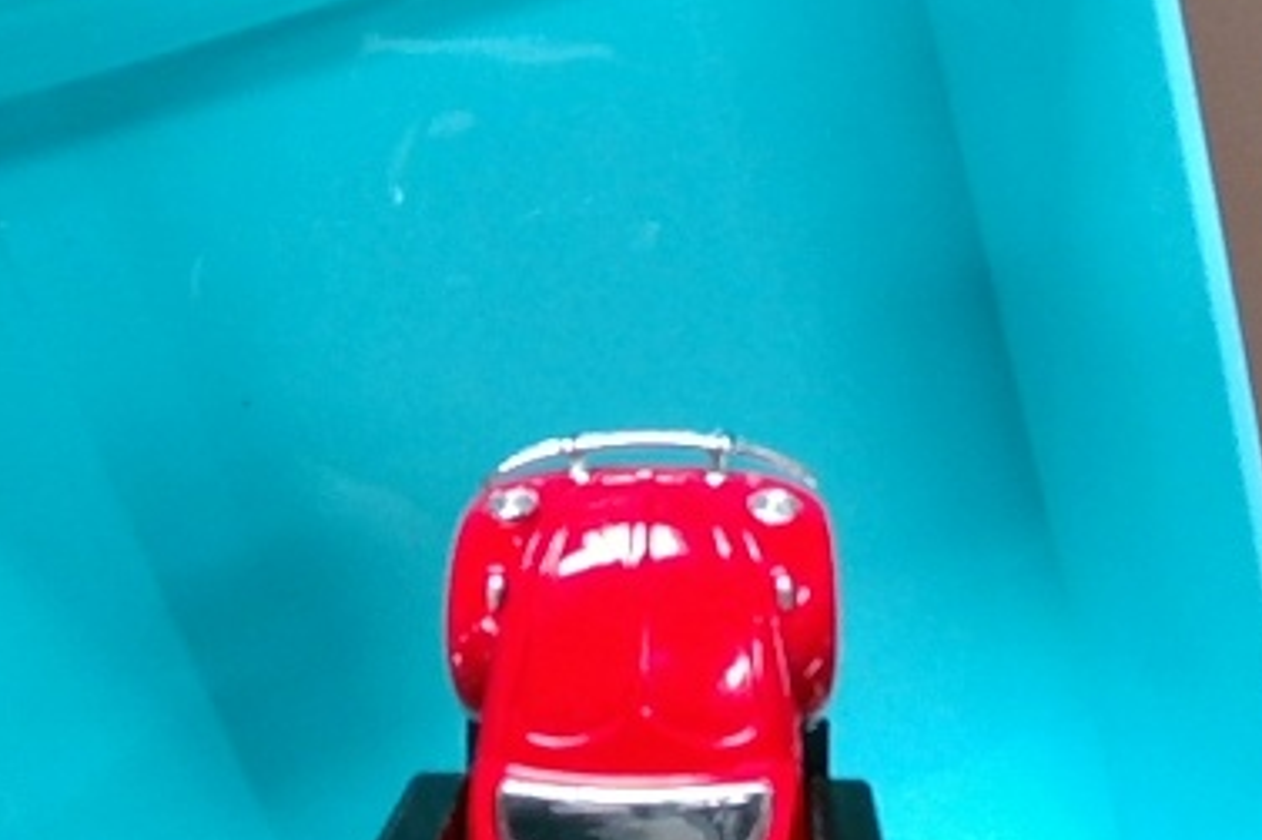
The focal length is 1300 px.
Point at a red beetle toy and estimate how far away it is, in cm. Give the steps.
Pixel: (644, 573)
Opposite edges: (470, 804), (805, 804)
Apparent size = 805 - 470 = 335 px
True size ≈ 3.3 cm
Depth = focal length * true size / apparent size = 1300 * 3.3 / 335 = 12.8 cm
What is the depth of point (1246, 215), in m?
0.337
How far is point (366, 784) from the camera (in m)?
0.324
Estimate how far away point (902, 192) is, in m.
0.318
